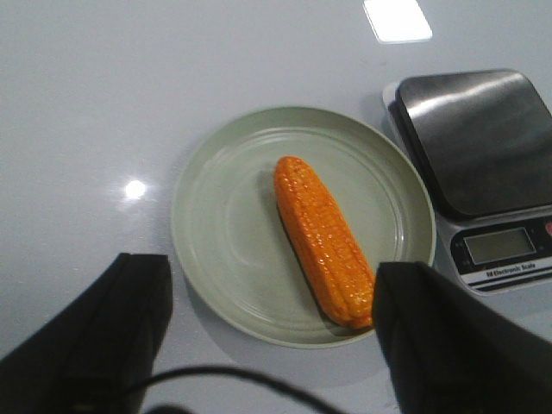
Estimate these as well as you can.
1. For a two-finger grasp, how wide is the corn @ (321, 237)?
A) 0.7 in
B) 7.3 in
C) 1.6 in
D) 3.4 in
C
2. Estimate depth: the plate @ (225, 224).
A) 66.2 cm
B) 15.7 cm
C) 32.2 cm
C
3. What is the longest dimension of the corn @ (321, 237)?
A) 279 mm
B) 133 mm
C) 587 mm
B
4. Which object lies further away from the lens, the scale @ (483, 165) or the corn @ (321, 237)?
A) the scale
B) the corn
A
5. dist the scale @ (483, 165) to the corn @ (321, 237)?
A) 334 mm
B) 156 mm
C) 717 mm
B
